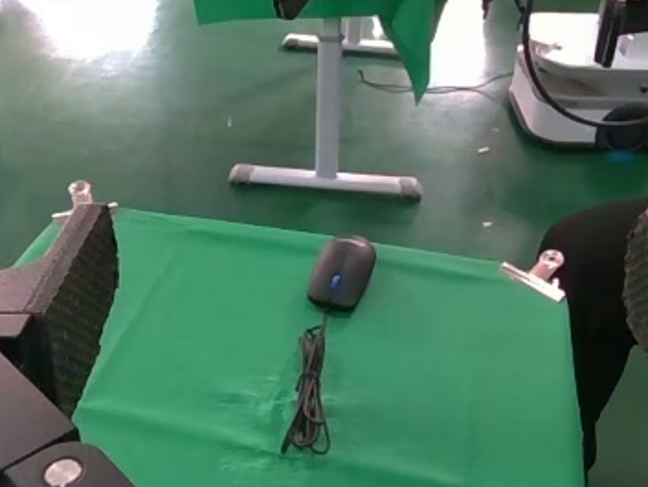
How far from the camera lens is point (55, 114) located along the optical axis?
277.5 centimetres

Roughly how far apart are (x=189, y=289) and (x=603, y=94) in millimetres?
1936

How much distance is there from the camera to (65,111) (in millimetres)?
2808

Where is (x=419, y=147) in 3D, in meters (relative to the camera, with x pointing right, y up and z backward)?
(0.314, 0.316, -2.617)

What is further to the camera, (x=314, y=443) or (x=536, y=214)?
(x=536, y=214)

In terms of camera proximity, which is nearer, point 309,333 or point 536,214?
point 309,333

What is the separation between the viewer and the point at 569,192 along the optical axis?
2450 millimetres

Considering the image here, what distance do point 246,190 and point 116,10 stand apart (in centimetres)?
160.8

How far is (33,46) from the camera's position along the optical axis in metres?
3.227

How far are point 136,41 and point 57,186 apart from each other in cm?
107.4

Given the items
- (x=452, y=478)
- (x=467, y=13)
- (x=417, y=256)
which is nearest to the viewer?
(x=452, y=478)

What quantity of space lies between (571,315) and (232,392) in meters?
0.394

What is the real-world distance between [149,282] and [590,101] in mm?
1933

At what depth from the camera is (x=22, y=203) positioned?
2.359 meters

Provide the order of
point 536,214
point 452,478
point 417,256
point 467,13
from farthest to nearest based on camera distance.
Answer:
point 467,13
point 536,214
point 417,256
point 452,478

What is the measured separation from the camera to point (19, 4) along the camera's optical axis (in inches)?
140.76

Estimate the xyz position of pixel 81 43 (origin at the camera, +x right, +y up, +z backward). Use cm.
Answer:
(-100.5, 83.2, -326.1)

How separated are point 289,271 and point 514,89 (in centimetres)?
204.0

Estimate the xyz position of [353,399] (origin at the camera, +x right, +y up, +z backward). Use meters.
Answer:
(0.027, -0.141, -0.738)

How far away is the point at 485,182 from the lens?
2475mm

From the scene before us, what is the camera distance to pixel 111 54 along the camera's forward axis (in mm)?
3183

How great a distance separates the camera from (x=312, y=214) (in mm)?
2333
